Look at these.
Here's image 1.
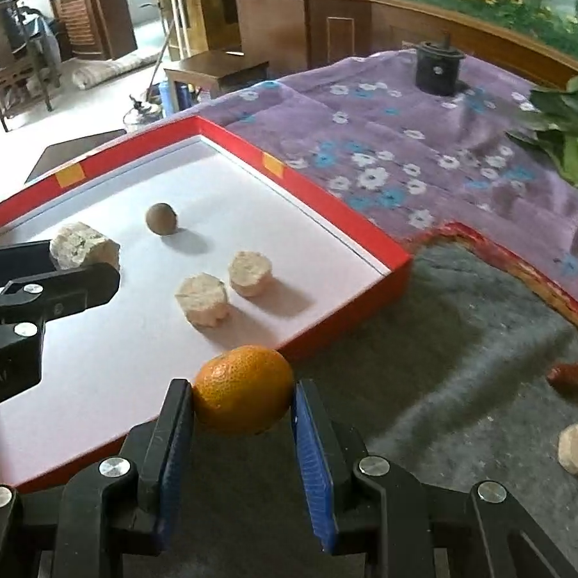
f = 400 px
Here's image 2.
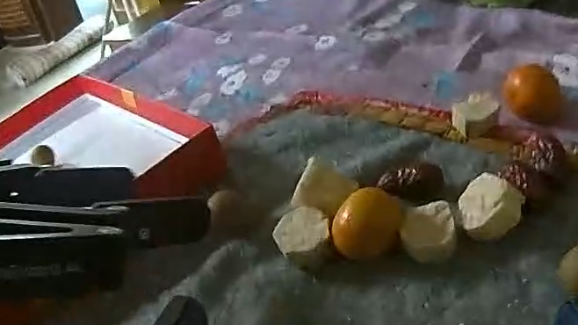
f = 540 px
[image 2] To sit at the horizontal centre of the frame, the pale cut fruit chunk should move left.
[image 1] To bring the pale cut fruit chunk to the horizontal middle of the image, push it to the right.
